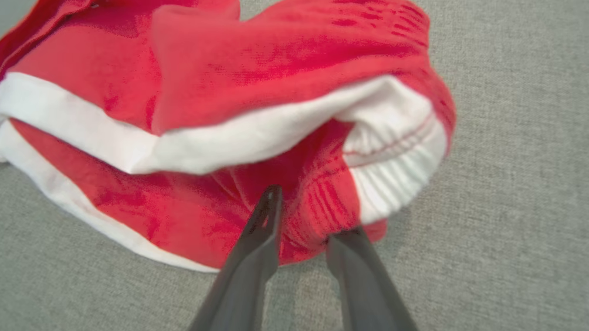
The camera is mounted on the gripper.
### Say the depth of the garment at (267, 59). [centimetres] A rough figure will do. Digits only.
8

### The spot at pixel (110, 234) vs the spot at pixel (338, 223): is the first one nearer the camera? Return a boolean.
false

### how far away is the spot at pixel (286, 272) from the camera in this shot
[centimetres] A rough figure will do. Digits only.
12

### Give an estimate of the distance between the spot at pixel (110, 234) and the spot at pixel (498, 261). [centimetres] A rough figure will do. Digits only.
16

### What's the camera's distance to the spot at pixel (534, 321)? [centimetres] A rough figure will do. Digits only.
10

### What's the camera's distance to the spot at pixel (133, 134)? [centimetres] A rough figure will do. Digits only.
13

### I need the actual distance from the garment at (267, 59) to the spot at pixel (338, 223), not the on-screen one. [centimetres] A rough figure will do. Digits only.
5

